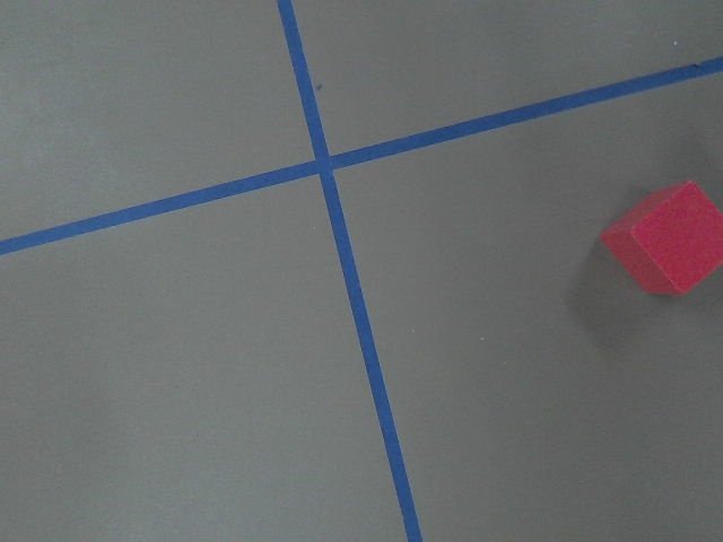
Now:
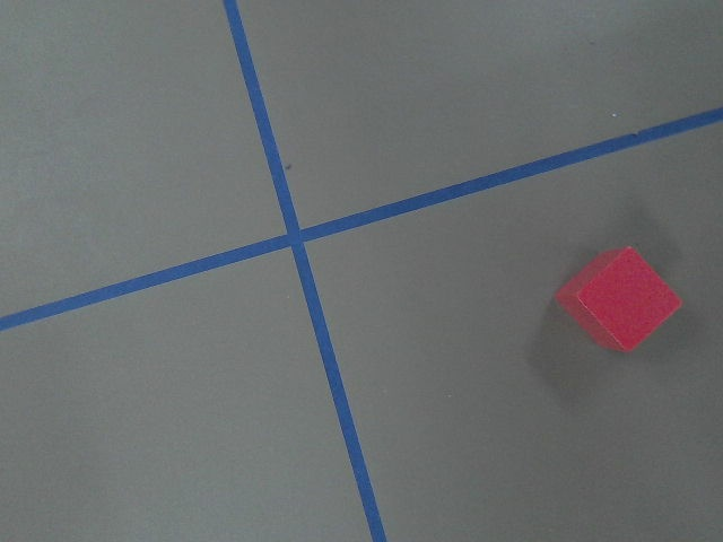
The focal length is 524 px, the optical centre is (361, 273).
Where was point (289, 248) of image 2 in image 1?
[317, 176]
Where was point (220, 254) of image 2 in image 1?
[243, 179]
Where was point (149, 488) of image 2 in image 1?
[162, 423]
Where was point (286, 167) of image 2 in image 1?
[316, 87]
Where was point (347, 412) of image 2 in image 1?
[373, 352]
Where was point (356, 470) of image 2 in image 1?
[380, 412]
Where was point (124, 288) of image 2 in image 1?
[139, 212]
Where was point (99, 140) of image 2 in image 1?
[115, 52]
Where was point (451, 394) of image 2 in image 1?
[484, 337]
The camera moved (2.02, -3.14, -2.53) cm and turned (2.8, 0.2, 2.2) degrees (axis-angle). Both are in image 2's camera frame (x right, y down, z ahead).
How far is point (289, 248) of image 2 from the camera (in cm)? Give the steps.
Match in image 1: (317, 176)
Lens distortion: small
Without the rotation = (317, 176) rotated by (-2.8, -0.2, -2.2) degrees = (312, 204)
Parallax in y = 204 − 248 = -44 px
Pixels from centre = 204 − 273 = -69 px
Depth = (focal length × move down − pixels from centre × move ahead) ÷ parallax = (524 × (-3.14) − (-69) × (-2.53)) ÷ (-44) = (-1645.36 − 174.57) ÷ (-44) = -1819.93 ÷ (-44) = 41.4 cm
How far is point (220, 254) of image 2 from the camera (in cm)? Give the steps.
Match in image 1: (243, 179)
Lens distortion: small
Without the rotation = (243, 179) rotated by (-2.8, -0.2, -2.2) degrees = (239, 210)
Parallax in y = 210 − 254 = -44 px
Pixels from centre = 210 − 273 = -63 px
Depth = (focal length × move down − pixels from centre × move ahead) ÷ parallax = (524 × (-3.14) − (-63) × (-2.53)) ÷ (-44) = (-1645.36 − 159.39) ÷ (-44) = -1804.75 ÷ (-44) = 41.0 cm
